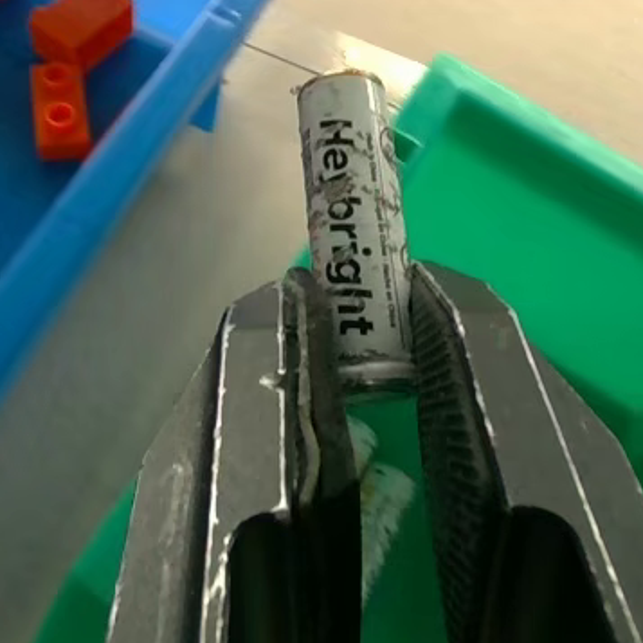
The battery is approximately 13 millimetres in width.
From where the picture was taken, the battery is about 97 millimetres away.
